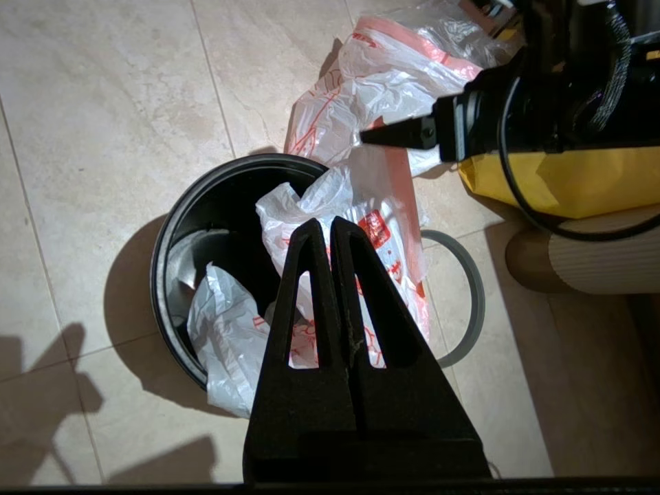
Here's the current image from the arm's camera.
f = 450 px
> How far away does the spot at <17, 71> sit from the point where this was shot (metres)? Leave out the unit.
0.59
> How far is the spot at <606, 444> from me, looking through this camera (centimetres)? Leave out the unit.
98
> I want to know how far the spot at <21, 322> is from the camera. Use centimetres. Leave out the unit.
55
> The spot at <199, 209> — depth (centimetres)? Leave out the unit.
45
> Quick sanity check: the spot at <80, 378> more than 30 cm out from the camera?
yes
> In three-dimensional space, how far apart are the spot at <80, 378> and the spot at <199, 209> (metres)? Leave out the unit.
0.33
